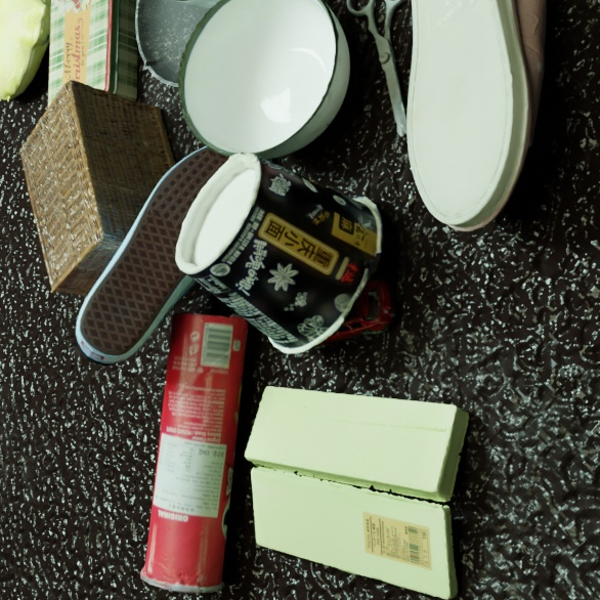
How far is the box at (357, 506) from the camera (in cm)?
71.4
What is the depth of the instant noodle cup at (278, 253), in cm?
72.7
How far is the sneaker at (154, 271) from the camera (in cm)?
83.8
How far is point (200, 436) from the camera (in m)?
0.780
